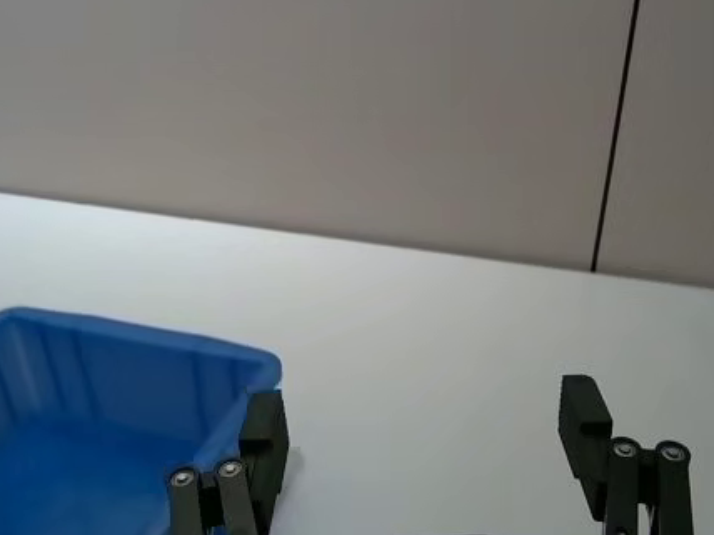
**Question:** I want to know how far point (643, 250) is from the camera. (Unit: millimeters)
**Answer:** About 543 millimetres

**Question:** I want to know how far point (409, 447) is from point (588, 152). (Unit: millimeters)
**Answer:** About 282 millimetres

**Question:** How far do you reckon point (246, 527) is from point (135, 180) in millimeters?
**Answer:** About 587 millimetres

**Question:** Tell me the distance from the viewpoint to point (246, 527). (Unit: millimeters)
**Answer:** About 131 millimetres

**Question:** Work out how far point (75, 229) is from the camera's viewpoint. (Unit: millimeters)
**Answer:** About 642 millimetres

**Question:** Find the depth of point (409, 447). (Unit: millimeters)
**Answer:** About 394 millimetres

**Question:** In this picture, how far from the camera is point (664, 489) in millimeters?
**Answer:** About 132 millimetres

